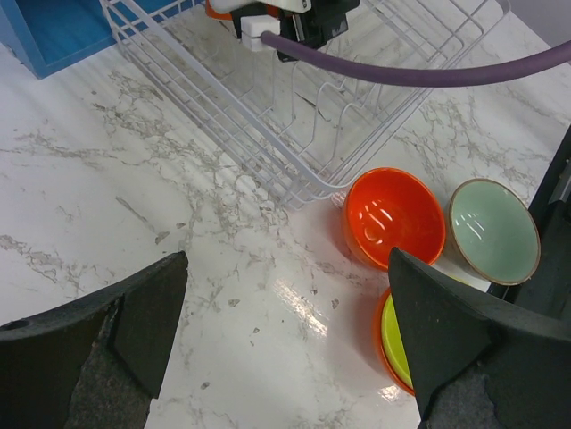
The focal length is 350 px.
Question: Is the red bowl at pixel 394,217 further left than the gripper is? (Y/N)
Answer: N.

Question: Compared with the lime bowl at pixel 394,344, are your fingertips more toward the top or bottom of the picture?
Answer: The fingertips are closer to the top edge than the lime bowl at pixel 394,344.

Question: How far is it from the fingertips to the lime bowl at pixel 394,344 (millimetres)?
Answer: The lime bowl at pixel 394,344 lies roughly 200 mm from the fingertips.

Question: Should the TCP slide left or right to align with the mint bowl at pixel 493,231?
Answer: To grasp the mint bowl at pixel 493,231, the jaws have to slide right.

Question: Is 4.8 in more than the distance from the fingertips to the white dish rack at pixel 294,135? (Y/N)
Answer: N.

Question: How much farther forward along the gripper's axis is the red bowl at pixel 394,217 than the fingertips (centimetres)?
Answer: In the pointing direction, the distance still to close between the jaws and the red bowl at pixel 394,217 is 16 cm.

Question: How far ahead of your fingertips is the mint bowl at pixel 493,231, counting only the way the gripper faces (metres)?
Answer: Moving straight along its axis, the tool tip reaches the level of the mint bowl at pixel 493,231 after 0.17 m.

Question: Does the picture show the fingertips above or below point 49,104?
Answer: The fingertips appear below point 49,104 in the picture.

